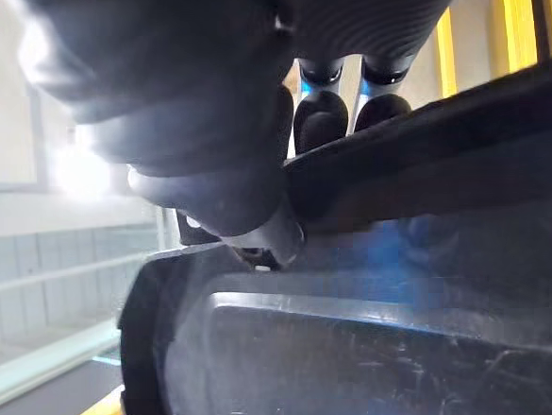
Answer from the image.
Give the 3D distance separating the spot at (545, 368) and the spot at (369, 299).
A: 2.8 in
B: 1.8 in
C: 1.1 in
B
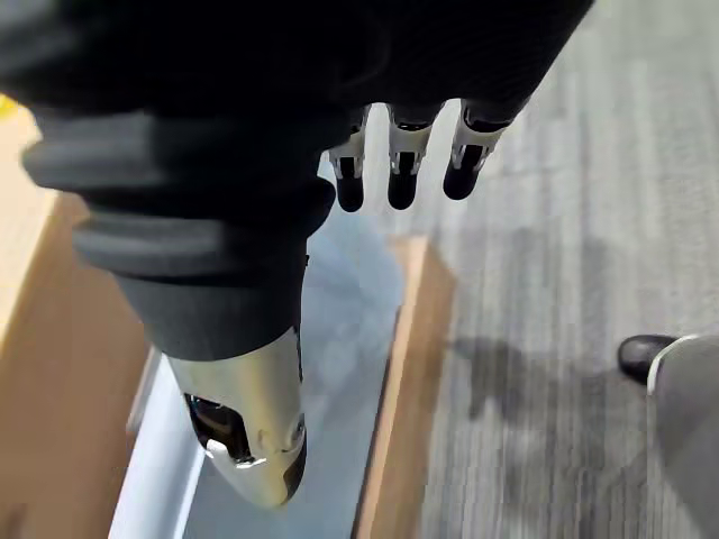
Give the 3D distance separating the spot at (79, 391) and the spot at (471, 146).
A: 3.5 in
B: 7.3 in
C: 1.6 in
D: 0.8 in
B
